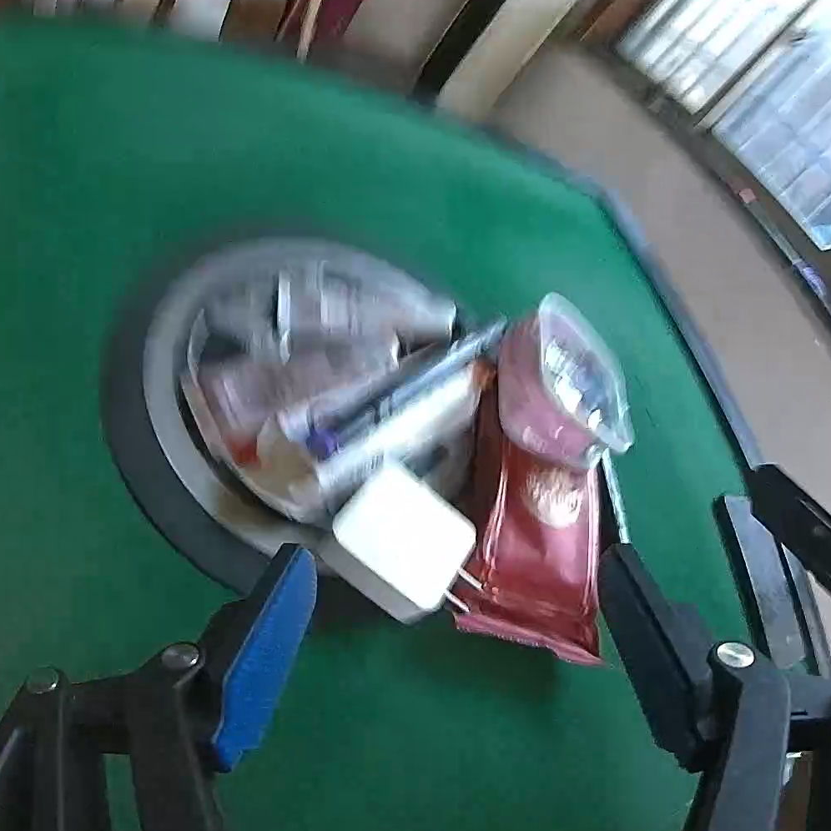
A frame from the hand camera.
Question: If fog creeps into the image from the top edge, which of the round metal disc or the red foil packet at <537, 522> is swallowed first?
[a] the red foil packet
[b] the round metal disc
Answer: [b] the round metal disc

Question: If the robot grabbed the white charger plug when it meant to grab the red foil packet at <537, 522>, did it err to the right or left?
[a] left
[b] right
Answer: [a] left

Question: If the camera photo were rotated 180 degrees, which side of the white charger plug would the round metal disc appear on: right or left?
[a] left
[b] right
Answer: [b] right

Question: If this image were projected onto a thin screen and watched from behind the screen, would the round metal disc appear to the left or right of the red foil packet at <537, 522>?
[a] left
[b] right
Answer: [b] right

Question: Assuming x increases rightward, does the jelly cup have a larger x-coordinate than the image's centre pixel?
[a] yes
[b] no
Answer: [a] yes

